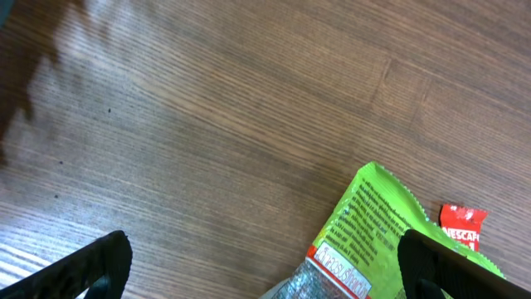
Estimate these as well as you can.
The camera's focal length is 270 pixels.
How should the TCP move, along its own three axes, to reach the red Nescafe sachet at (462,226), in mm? right 148 mm, down 68 mm, forward 85 mm
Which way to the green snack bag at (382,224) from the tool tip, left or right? right
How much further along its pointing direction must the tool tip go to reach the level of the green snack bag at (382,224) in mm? 66 mm
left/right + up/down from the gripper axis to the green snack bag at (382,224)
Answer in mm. right 76 mm, down 49 mm
